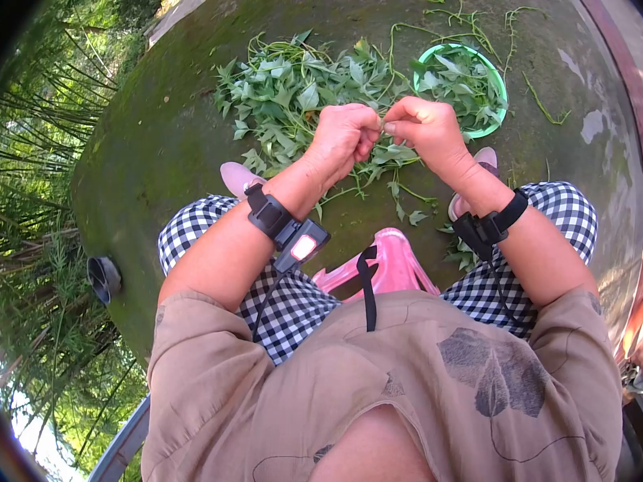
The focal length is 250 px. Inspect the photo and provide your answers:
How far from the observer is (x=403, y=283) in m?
0.511

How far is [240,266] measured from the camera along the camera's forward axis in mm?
259

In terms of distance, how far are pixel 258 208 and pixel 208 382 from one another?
180 millimetres

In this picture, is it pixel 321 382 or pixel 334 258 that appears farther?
pixel 334 258

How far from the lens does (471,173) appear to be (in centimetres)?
23.3

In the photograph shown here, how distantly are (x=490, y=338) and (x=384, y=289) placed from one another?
1.038 ft

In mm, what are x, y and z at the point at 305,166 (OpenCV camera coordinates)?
(-18, -82, 267)

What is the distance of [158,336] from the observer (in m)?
0.199

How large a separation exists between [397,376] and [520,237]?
20.4cm

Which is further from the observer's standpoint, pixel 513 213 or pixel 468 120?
pixel 468 120

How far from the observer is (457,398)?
0.486 feet

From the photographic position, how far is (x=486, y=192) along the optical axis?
22.8 centimetres

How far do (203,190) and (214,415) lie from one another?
828mm

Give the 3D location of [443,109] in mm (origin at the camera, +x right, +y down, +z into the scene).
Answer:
(133, -148, 223)

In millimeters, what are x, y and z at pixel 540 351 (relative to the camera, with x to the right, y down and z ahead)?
(216, 112, 154)

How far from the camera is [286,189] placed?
0.868 feet

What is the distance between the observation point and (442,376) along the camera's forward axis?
166 millimetres

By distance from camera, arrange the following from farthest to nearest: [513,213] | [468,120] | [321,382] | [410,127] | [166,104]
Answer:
[166,104] → [468,120] → [410,127] → [513,213] → [321,382]

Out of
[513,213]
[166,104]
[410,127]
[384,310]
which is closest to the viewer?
[513,213]

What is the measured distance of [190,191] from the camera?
833 mm

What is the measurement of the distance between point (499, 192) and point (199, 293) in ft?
1.151

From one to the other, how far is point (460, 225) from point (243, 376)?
0.310 m

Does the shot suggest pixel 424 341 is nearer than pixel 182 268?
Yes
